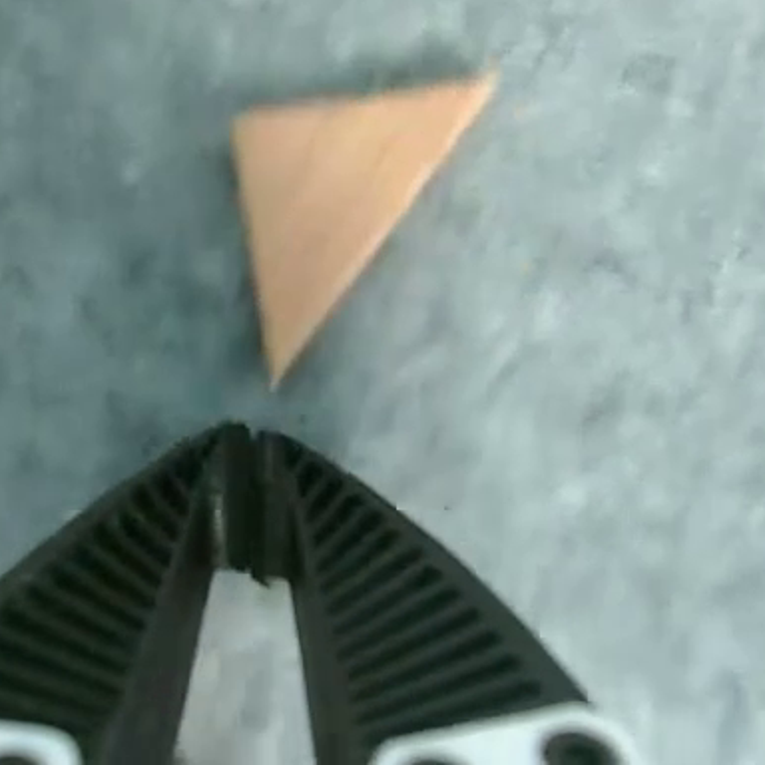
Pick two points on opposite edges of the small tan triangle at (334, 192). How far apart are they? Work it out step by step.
Real size ≈ 2.5 cm
Edges: (238, 121), (387, 232)
Apparent size = √((387 - 238)² + (232 - 121)²) = 186 px
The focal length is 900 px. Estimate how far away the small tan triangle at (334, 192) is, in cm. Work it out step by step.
Distance from the camera = focal length × real size / apparent size = 900 × 2.5 / 186 = 12.1 cm
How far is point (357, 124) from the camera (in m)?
0.121
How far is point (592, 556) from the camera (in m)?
0.122
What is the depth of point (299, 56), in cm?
12.2
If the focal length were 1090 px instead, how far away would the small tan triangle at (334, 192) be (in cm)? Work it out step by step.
Distance from the camera = focal length × real size / apparent size = 1090 × 2.5 / 186 = 14.7 cm
